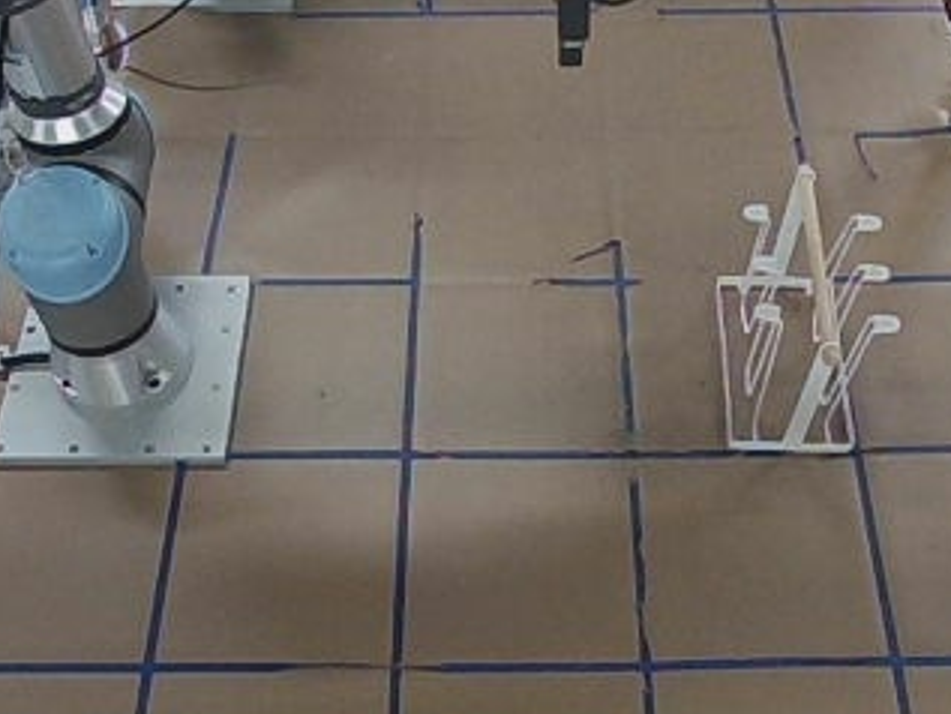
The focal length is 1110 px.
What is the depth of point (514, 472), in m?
1.167
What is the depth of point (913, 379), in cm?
122.2
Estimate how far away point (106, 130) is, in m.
1.075
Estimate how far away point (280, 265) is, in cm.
131.1
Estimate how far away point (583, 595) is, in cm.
109.5
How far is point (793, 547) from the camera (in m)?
1.121
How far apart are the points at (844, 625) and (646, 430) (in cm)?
29.0
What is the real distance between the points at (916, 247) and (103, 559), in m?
0.983
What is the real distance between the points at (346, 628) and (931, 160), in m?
0.938
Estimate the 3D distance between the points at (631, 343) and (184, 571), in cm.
54.6
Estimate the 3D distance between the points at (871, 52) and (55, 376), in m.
1.126
